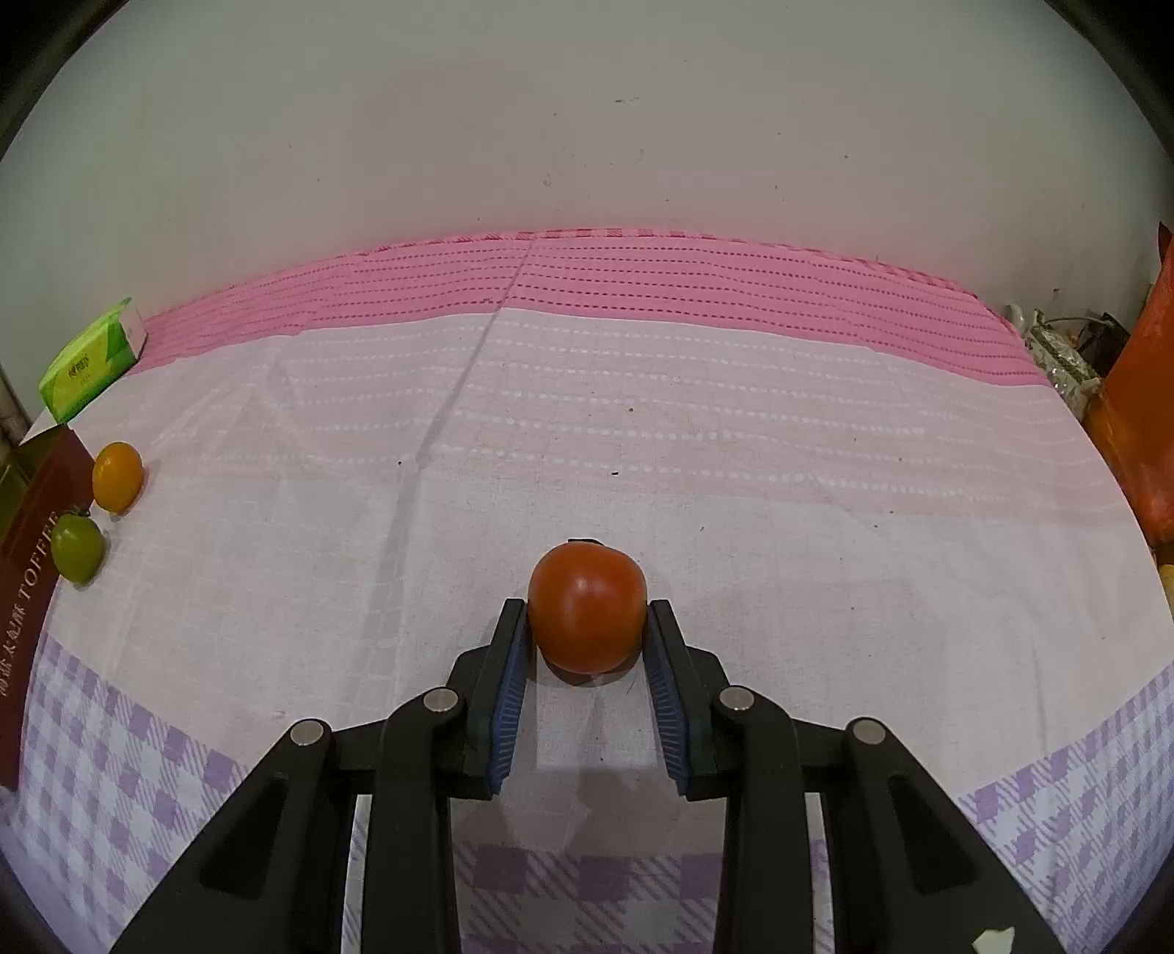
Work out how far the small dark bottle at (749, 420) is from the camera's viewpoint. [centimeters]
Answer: I don't see a small dark bottle.
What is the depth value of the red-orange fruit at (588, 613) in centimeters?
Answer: The red-orange fruit at (588, 613) sits about 10.3 centimeters away.
